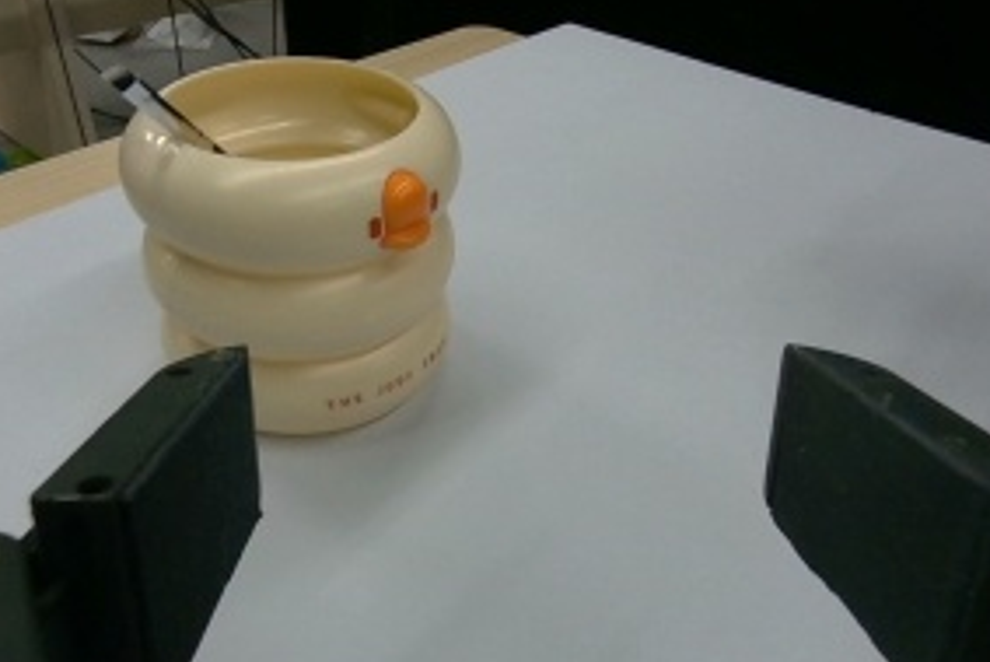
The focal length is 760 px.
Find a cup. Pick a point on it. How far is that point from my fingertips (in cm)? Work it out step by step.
Where the fingertips would meet: at (519, 391), depth ~ 11.4 cm
Cup: at (295, 243), depth ~ 20.3 cm
Ahead = object depth - fingertip depth = 20.3 - 11.4 = 8.9 cm
Right of the fingertips ~ -5.2 cm
Down from the fingertips ~ -3.3 cm
Distance = sqrt(ahead**2 + right**2 + down**2) = sqrt(8.9**2 + (-5.2)**2 + (-3.3)**2) = 10.8 cm
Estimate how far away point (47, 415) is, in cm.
25.6
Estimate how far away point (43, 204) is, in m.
0.407
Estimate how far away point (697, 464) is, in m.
0.256
